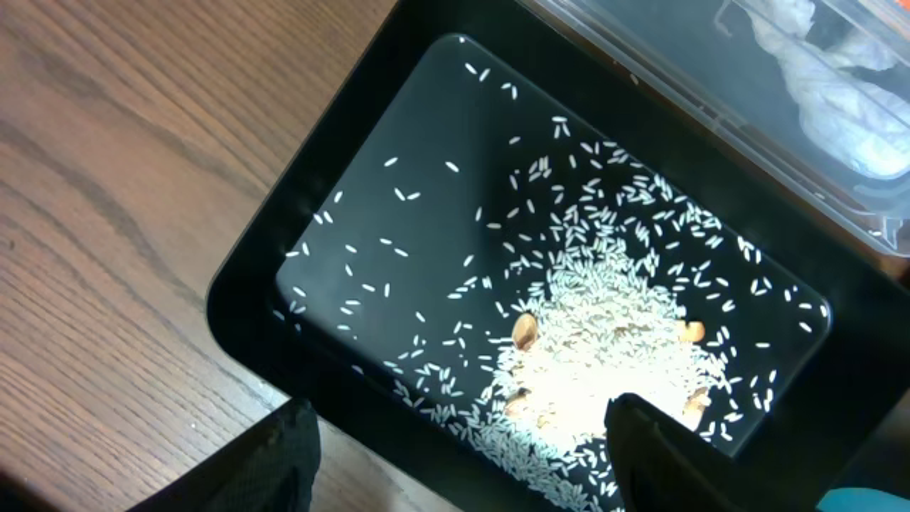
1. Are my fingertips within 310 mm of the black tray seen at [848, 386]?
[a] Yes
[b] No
a
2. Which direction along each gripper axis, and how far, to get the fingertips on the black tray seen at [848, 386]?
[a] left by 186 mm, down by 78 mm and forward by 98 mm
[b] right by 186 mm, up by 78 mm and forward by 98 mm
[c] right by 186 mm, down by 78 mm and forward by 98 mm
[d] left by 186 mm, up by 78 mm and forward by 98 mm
c
